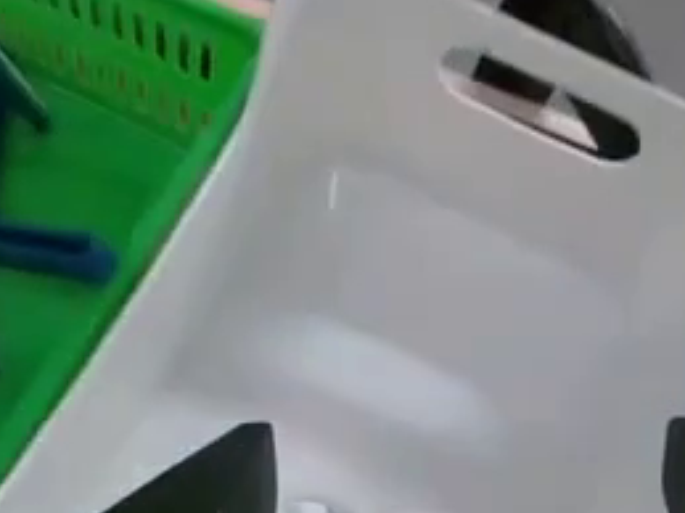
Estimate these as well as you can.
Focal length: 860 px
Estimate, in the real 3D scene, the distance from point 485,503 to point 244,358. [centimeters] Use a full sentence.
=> The distance separating point 485,503 and point 244,358 is roughly 8.0 cm.
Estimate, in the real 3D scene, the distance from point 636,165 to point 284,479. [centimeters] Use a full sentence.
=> The distance separating point 636,165 and point 284,479 is roughly 12.7 cm.
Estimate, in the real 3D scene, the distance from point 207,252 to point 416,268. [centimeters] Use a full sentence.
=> The distance separating point 207,252 and point 416,268 is roughly 6.3 cm.
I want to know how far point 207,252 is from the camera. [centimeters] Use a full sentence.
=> From where the picture was taken, point 207,252 is about 24.5 cm away.
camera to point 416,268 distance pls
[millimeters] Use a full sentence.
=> From the viewpoint of this photo, point 416,268 is 264 mm away.
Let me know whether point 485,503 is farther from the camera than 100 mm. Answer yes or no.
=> Yes
